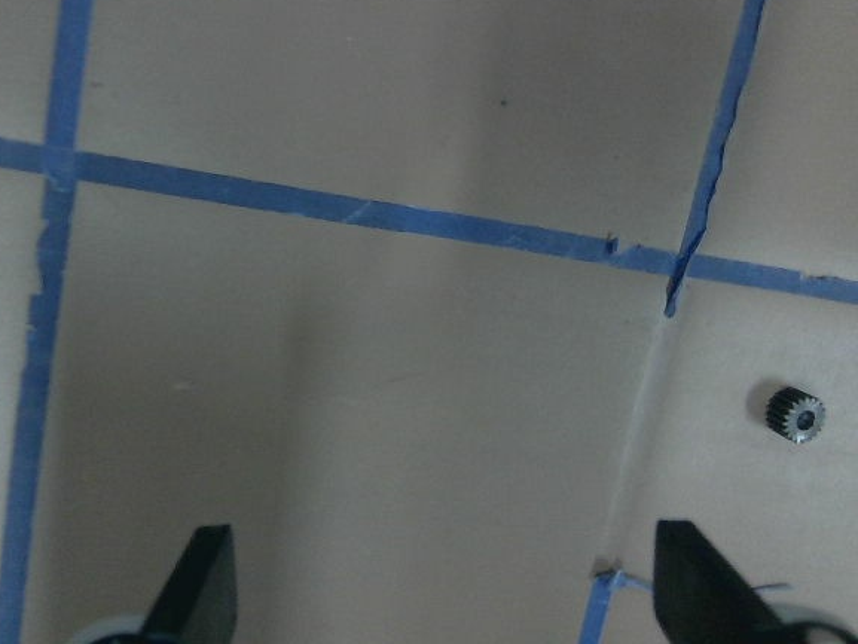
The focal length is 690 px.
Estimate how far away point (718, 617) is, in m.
0.117
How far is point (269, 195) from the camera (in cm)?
22.8
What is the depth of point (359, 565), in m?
0.258
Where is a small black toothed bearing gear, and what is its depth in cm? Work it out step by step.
Pixel: (793, 414)
Edges: (784, 437), (806, 393)
Size in the image = √((806 − 784)² + (437 − 393)²) = 49 px
Physical size ≈ 2.0 cm
Distance = focal length × physical size ÷ size in the image = 690 × 2.0 ÷ 49 = 28.2 cm
